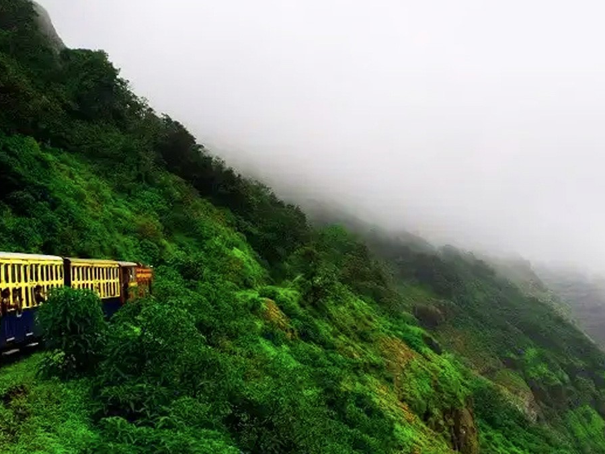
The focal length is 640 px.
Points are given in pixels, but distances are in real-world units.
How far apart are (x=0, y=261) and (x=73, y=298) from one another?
4045 mm

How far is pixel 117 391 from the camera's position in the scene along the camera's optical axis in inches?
432

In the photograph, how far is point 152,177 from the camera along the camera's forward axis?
45.9 metres

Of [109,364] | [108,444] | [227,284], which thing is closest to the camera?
[108,444]

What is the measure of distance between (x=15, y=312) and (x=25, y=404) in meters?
5.46

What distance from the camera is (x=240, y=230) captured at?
51423mm

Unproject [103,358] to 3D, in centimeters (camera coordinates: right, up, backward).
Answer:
(-394, -259, -1278)

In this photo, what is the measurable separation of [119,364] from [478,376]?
170 ft

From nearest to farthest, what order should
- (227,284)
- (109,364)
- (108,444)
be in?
(108,444) → (109,364) → (227,284)

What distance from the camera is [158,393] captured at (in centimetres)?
1114

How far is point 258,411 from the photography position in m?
13.9

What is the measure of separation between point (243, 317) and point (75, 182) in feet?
57.0

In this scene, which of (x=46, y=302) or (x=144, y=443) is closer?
(x=144, y=443)

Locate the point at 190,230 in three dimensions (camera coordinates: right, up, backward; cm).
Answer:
(-720, -22, -4154)

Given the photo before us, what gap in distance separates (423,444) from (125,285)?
46.2 feet

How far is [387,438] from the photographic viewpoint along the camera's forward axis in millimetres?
22816

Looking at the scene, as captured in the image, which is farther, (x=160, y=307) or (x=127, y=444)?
(x=160, y=307)

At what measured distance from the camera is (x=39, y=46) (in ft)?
174

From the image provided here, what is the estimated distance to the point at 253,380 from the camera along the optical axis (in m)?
18.2

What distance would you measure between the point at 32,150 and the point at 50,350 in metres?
25.0

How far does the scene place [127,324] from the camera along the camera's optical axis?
48.1 feet

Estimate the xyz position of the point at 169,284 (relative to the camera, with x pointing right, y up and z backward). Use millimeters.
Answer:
(-4890, -2094, -23672)

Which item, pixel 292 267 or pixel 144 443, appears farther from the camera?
pixel 292 267
